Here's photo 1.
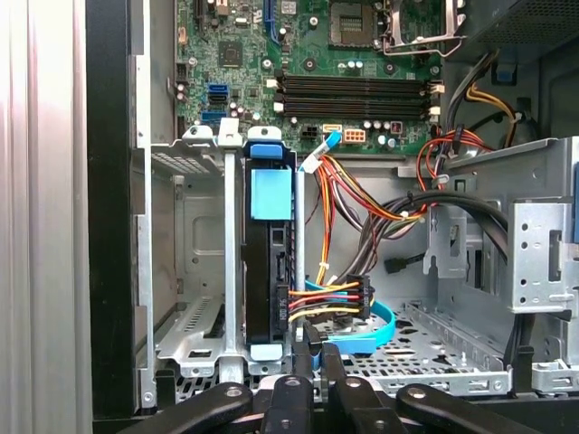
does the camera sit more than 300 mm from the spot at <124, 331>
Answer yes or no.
no
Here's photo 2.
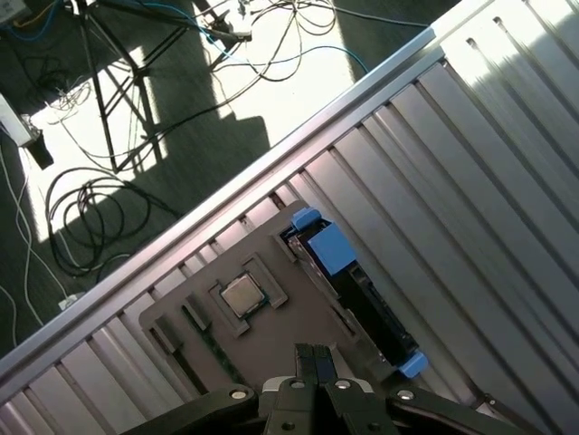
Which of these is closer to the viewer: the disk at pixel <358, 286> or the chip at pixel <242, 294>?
the disk
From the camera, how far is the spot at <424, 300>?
376 mm
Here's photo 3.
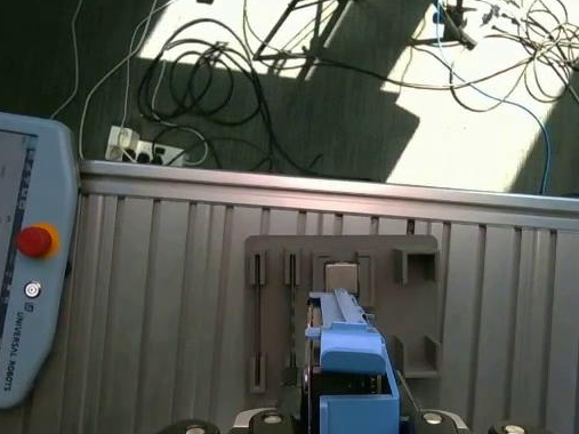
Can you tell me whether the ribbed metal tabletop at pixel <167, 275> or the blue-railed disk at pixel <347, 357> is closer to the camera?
the blue-railed disk
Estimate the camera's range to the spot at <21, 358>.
467 mm
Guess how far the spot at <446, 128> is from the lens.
1345 mm
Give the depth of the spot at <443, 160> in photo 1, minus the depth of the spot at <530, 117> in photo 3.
-1012 mm
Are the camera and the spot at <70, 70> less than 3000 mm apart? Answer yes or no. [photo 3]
yes
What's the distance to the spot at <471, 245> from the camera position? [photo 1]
327 mm
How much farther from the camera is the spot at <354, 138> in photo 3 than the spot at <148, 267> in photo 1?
1178 mm
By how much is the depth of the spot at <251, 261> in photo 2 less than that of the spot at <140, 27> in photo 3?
1028 mm
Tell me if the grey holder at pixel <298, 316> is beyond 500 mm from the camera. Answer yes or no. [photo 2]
no
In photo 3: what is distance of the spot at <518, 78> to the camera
1337 mm
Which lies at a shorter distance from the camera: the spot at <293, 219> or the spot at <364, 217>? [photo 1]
the spot at <293, 219>
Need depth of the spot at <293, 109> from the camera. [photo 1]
320 mm
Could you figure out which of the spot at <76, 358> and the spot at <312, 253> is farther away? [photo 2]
the spot at <76, 358>
